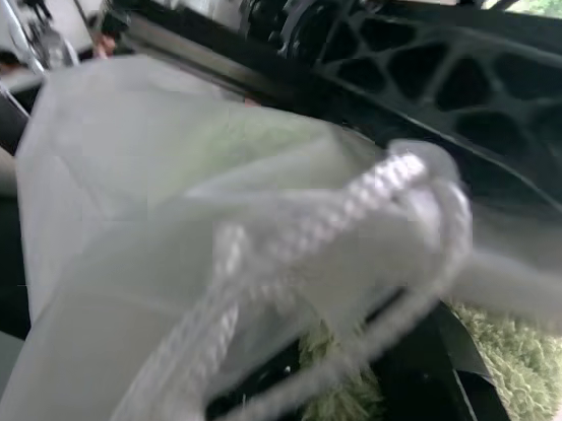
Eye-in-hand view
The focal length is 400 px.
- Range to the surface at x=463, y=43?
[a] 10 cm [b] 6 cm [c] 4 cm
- [b]
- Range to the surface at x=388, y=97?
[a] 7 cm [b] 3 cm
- [a]
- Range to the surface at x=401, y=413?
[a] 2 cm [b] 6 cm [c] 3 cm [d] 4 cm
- [b]
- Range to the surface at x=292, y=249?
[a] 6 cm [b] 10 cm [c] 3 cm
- [a]
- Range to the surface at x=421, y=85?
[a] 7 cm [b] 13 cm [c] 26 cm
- [a]
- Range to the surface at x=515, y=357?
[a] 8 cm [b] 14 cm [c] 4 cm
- [a]
